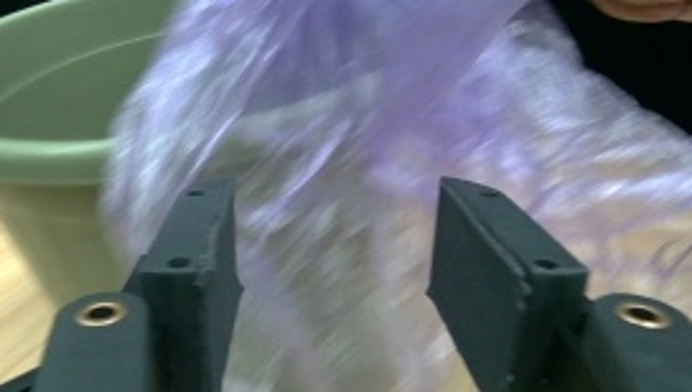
### From where the camera stands, is point (492, 227) or point (131, 388) closer?
point (131, 388)

### From where the camera stands, is point (614, 372) or point (8, 123) closer?
point (614, 372)

### From where the camera stands, is point (52, 210) or point (545, 255) closer?
point (545, 255)

### So is point (80, 85) further from the camera than 200 millimeters, would you say?
yes

